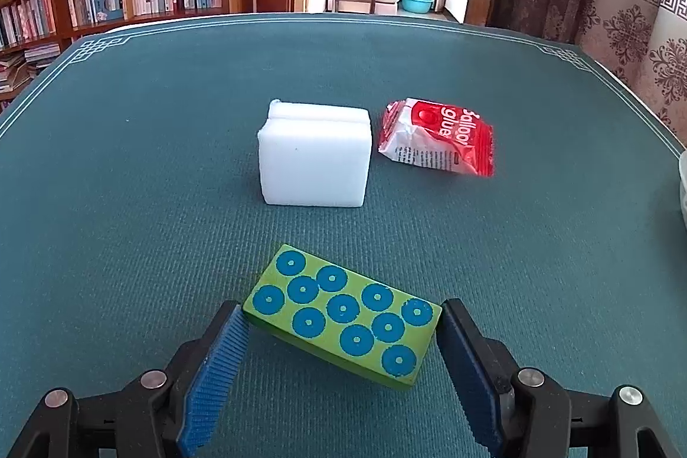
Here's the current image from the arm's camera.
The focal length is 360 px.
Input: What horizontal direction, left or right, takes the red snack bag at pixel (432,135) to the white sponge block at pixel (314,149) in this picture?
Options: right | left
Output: left
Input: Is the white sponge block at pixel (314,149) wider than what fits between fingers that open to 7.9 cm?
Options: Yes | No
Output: No
